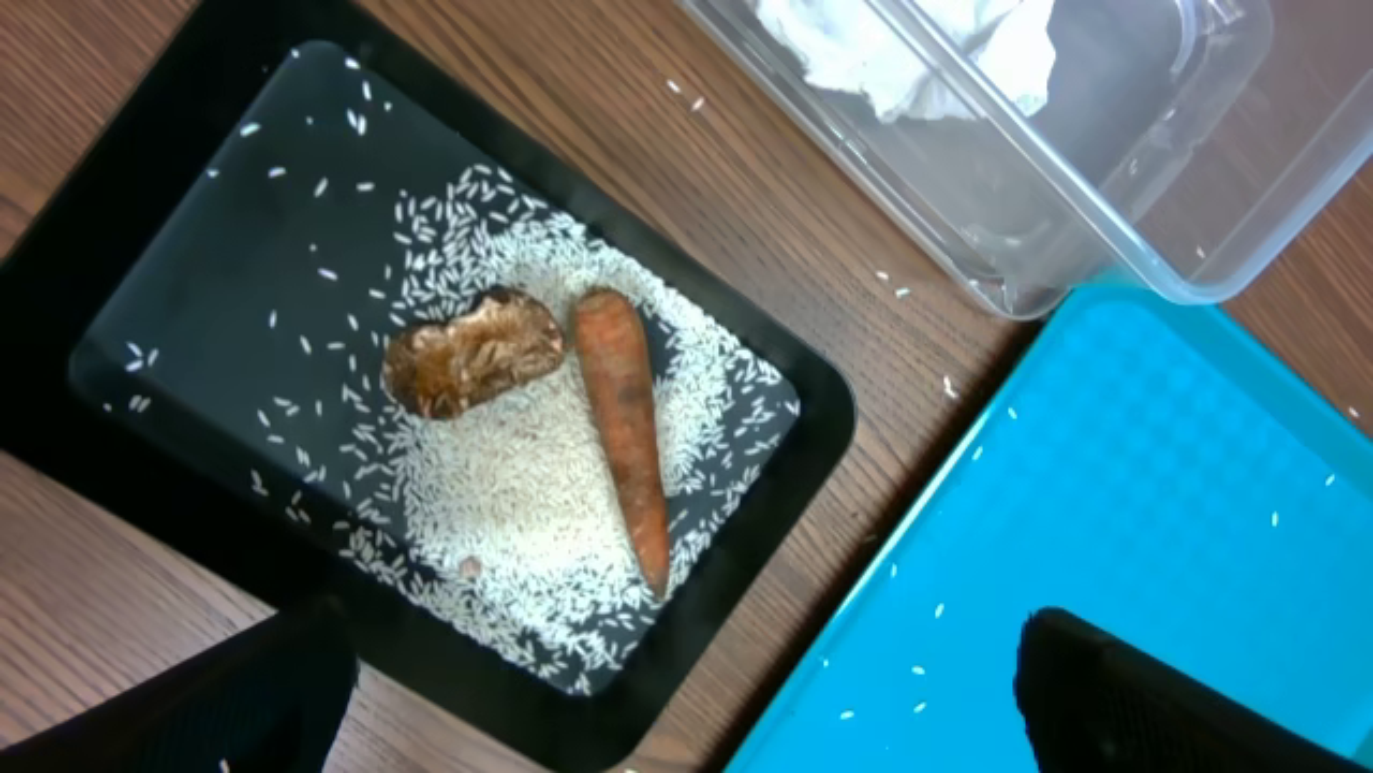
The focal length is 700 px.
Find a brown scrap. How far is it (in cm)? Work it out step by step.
Position in the image: (475, 353)
Opposite edges: (389, 392), (552, 316)
Size in pixels = sqrt((552 - 389)^2 + (392 - 316)^2) = 180 px
True size ≈ 6.6 cm
Depth = focal length * true size / size in pixels = 700 * 6.6 / 180 = 25.7 cm
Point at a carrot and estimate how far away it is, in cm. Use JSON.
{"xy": [623, 464], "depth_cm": 27.0}
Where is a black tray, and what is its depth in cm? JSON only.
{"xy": [194, 280], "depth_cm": 26.3}
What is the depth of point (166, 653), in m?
0.274
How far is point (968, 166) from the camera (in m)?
0.301
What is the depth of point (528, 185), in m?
0.277
